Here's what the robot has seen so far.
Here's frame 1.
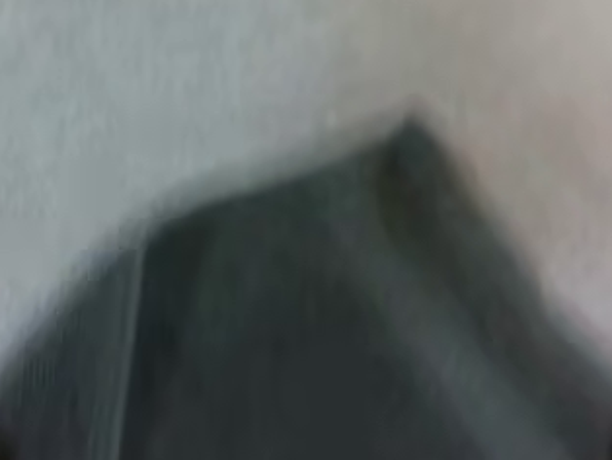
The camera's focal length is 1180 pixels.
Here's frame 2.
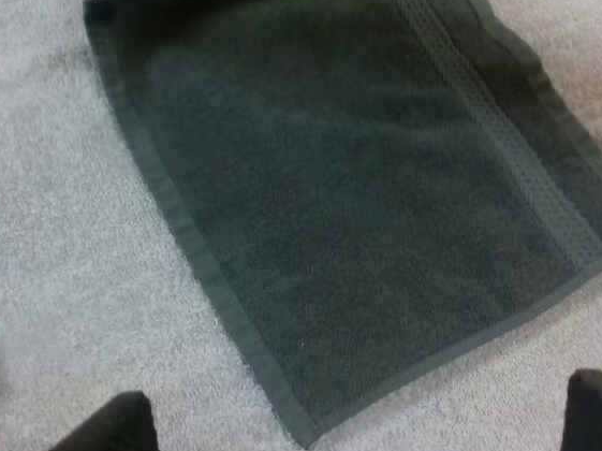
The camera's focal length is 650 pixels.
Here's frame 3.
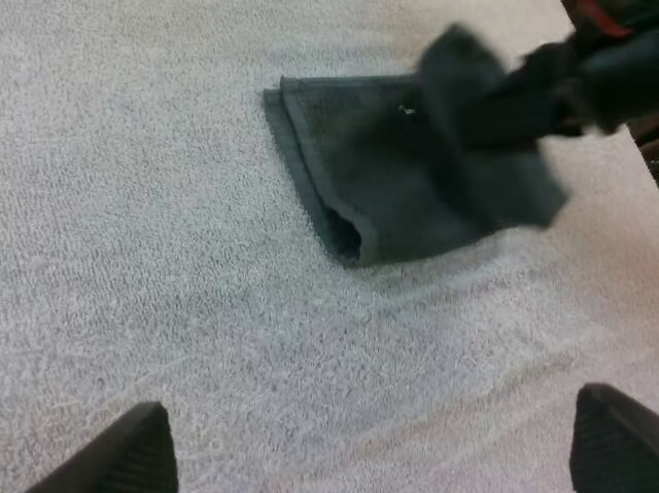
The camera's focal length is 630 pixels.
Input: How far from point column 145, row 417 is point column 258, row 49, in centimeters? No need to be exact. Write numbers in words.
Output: Thirty-four centimetres.
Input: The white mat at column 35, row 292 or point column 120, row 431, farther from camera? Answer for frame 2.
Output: The white mat at column 35, row 292.
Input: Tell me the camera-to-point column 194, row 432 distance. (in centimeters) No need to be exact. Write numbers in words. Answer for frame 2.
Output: Thirty-one centimetres.
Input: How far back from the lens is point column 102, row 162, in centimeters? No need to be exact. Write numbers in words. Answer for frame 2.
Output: Thirty-six centimetres.
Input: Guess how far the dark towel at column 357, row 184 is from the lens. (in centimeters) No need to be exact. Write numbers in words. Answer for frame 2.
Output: Thirty-eight centimetres.
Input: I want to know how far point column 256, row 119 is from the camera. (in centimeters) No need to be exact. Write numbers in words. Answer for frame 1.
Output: Thirty-four centimetres.
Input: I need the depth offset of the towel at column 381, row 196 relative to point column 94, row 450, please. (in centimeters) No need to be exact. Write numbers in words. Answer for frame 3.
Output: Thirty-one centimetres.
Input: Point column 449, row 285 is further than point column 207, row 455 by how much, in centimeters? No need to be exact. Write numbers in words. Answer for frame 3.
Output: Twelve centimetres.
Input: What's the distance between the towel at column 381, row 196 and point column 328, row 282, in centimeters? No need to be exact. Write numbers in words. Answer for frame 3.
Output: Seven centimetres.
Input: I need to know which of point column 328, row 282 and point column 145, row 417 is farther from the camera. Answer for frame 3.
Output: Point column 328, row 282.
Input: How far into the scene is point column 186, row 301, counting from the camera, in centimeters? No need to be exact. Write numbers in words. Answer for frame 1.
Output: Thirty centimetres.
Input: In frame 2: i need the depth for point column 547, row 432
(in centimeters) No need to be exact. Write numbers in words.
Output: Thirty-four centimetres.
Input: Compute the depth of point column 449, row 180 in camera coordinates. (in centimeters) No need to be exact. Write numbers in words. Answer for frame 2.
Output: Thirty-nine centimetres.
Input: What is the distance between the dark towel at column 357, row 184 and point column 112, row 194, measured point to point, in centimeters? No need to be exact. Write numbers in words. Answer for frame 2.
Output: Fourteen centimetres.
